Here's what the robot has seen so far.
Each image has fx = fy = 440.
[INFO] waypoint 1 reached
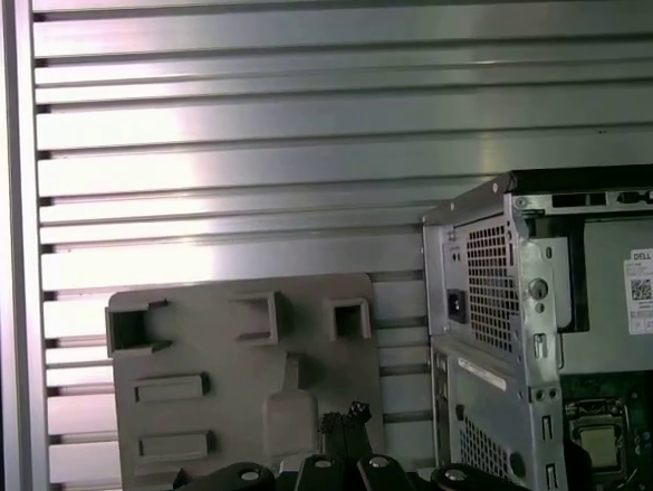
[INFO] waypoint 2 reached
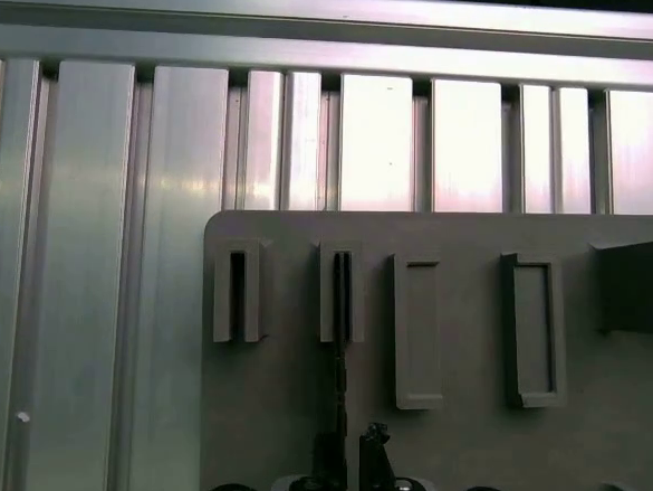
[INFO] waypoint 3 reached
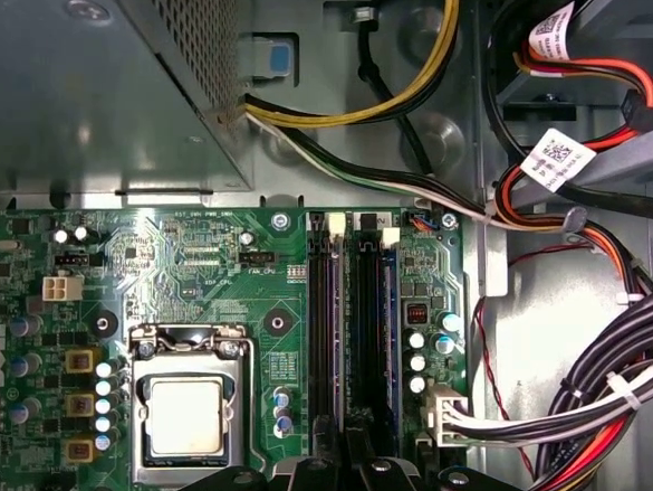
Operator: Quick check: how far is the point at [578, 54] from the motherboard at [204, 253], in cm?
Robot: 15.8 centimetres.
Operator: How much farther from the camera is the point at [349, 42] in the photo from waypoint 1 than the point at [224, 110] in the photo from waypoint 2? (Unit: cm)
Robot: 20.0 centimetres.
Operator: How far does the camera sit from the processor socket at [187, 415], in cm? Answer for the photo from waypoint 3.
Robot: 17.9 centimetres.
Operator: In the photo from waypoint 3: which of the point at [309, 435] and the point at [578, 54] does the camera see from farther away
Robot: The point at [309, 435].
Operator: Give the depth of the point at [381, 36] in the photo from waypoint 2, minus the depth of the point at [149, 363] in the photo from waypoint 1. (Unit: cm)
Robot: -16.0 centimetres.
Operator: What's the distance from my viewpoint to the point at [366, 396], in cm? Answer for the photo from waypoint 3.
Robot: 17.8 centimetres.
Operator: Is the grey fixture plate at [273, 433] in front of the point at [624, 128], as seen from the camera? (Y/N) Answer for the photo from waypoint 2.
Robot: Y.
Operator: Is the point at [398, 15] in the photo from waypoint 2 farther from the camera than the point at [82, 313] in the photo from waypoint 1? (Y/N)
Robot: N.
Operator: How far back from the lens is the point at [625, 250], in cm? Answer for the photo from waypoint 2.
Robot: 17.2 centimetres.
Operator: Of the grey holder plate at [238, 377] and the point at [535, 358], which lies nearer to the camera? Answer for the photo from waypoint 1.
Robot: The point at [535, 358].
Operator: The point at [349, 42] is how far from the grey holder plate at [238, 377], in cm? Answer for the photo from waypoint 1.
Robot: 29.8 centimetres.
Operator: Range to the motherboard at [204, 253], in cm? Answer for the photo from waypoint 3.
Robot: 19.0 centimetres.
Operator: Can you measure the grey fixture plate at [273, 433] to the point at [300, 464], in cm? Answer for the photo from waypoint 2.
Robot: 1.6 centimetres.
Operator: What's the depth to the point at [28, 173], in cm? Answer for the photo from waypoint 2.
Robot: 17.7 centimetres.
